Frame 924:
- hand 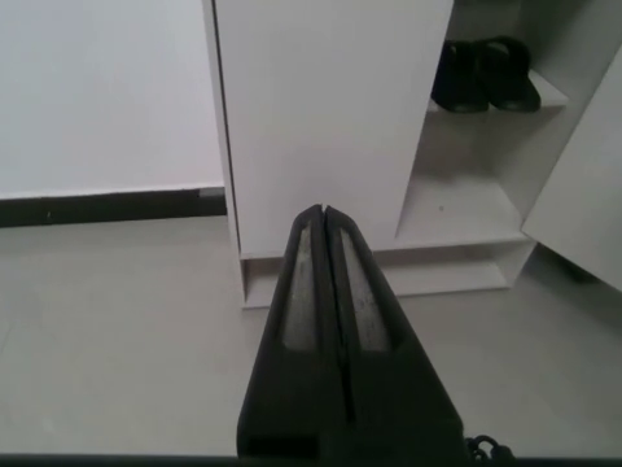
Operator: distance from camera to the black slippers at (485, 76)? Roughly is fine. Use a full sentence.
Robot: As far as I can tell, the black slippers at (485, 76) are 62 centimeters from the camera.
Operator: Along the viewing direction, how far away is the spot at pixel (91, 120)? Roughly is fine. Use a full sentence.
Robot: Measured from the camera, the spot at pixel (91, 120) is 72 centimeters away.
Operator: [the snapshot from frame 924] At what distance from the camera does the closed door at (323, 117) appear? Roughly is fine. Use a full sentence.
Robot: The picture puts the closed door at (323, 117) at a depth of 49 centimeters.
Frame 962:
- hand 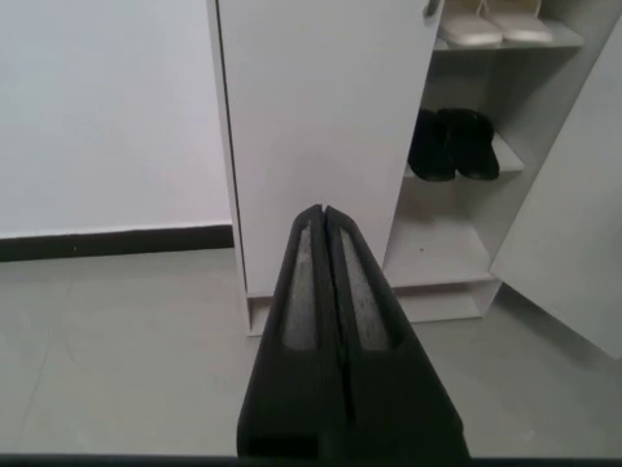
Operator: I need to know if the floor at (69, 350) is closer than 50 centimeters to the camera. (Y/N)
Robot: N
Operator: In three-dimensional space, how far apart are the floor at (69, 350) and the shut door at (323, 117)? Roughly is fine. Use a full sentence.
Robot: A straight line from the floor at (69, 350) to the shut door at (323, 117) would be 68 centimeters long.
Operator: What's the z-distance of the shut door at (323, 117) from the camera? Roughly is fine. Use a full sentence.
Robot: The shut door at (323, 117) appears at a camera distance of 52 centimeters.
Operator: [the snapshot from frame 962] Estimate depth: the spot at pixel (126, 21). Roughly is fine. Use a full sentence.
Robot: Seen from the camera, the spot at pixel (126, 21) lies at a depth of 65 centimeters.
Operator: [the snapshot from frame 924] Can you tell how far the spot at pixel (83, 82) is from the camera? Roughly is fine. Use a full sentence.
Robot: In camera coordinates, the spot at pixel (83, 82) has a depth of 68 centimeters.
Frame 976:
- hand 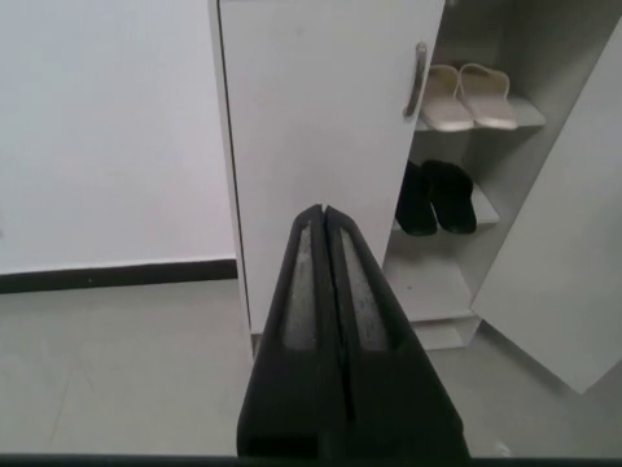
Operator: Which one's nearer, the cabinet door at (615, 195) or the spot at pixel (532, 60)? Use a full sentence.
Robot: Weighing the cabinet door at (615, 195) against the spot at pixel (532, 60) for camera distance, the nearer is the cabinet door at (615, 195).
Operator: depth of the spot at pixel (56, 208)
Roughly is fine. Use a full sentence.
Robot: The spot at pixel (56, 208) is at a depth of 87 centimeters.
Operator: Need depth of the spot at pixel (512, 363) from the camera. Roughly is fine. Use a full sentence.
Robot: The camera depth at the spot at pixel (512, 363) is 98 centimeters.
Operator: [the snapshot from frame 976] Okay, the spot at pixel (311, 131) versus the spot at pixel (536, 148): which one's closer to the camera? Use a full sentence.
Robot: Checking the spot at pixel (311, 131) against the spot at pixel (536, 148), the one with less depth is the spot at pixel (311, 131).
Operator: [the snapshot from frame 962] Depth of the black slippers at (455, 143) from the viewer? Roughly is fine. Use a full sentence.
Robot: The distance from the camera to the black slippers at (455, 143) is 73 centimeters.
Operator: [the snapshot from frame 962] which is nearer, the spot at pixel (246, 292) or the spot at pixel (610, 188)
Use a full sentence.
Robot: Of the spot at pixel (246, 292) and the spot at pixel (610, 188), the lower depth value goes to the spot at pixel (610, 188).
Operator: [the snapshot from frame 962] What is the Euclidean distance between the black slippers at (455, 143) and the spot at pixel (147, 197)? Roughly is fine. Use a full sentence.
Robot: A straight line from the black slippers at (455, 143) to the spot at pixel (147, 197) would be 62 centimeters long.
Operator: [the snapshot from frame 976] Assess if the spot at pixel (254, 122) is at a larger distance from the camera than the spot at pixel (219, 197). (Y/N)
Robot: N
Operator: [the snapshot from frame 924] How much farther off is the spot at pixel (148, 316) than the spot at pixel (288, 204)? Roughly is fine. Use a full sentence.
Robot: The depth of the spot at pixel (148, 316) exceeds that of the spot at pixel (288, 204) by 15 centimeters.
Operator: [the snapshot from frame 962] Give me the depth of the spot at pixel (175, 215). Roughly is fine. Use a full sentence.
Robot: The range from the camera to the spot at pixel (175, 215) is 93 centimeters.
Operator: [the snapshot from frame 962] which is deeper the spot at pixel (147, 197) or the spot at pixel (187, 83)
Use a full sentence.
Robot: For the spot at pixel (147, 197) versus the spot at pixel (187, 83), the deeper object is the spot at pixel (147, 197).
